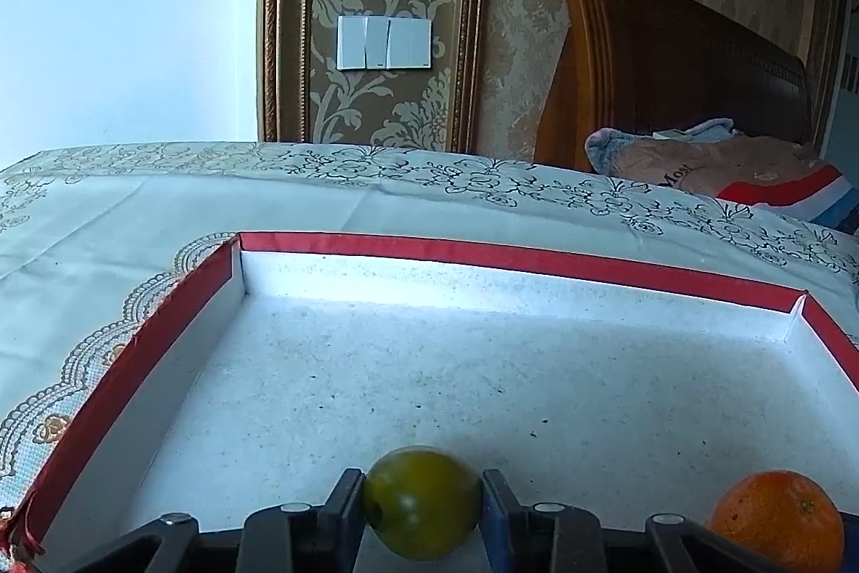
Question: If a detector's box slid from the green fruit at pixel x=421, y=496 onto the orange at pixel x=780, y=515 by mistake, did it slide right or left?
Answer: right

Question: If this photo were mirrored left-to-right, would the green fruit at pixel x=421, y=496 then appear to the right of the orange at pixel x=780, y=515?
Answer: yes

Question: With pixel columns counted from the left edge, is the tray at pixel x=623, y=390's column minus the centre column negative or positive?
Answer: positive

